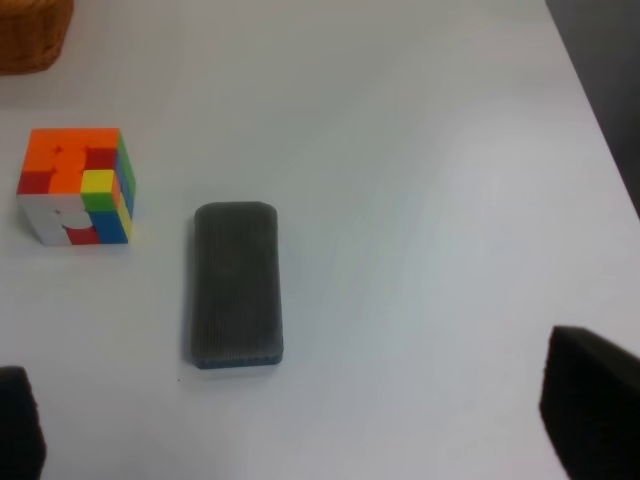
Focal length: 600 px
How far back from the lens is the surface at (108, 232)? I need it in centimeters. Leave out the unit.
41.7
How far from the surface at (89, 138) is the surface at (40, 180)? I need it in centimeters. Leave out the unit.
4.3
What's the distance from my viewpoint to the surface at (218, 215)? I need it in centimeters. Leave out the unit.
43.4
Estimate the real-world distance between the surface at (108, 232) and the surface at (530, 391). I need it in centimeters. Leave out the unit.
29.8
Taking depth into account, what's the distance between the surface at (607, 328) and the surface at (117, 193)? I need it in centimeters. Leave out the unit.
34.2
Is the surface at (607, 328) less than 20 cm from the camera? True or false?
false
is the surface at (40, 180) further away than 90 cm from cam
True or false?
false
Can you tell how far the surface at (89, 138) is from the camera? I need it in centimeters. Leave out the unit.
40.6
